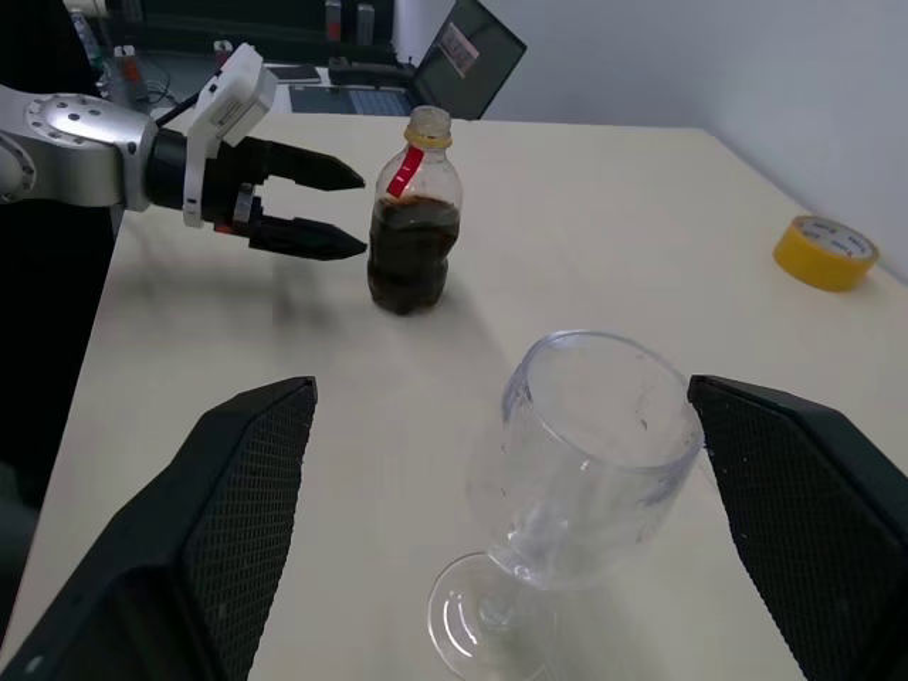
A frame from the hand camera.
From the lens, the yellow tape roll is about 56.8 centimeters away.
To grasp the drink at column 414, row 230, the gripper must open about 5.4 centimeters.
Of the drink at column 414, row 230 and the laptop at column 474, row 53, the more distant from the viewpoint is the laptop.
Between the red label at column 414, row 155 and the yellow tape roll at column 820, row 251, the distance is 45.5 centimeters.
